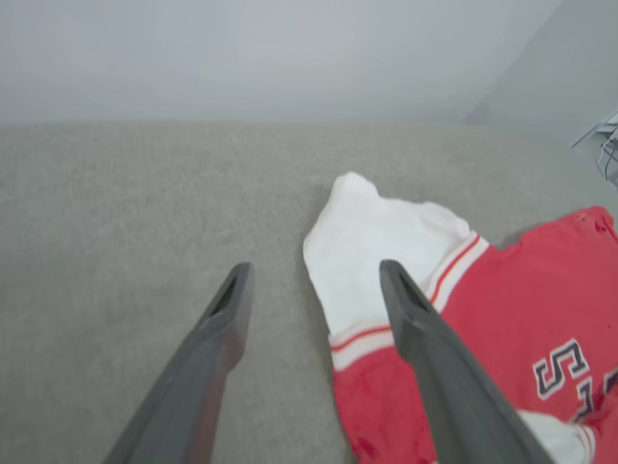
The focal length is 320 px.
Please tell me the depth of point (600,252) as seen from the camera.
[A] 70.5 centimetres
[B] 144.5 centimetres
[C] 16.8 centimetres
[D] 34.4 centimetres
D
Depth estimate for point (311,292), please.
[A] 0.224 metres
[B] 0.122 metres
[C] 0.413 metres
A
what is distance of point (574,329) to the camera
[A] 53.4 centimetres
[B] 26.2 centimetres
B
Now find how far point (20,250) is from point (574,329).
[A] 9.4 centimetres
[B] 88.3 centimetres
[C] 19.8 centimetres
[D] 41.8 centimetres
D
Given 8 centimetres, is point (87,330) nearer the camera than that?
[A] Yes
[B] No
B
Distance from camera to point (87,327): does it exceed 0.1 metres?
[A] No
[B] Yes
B
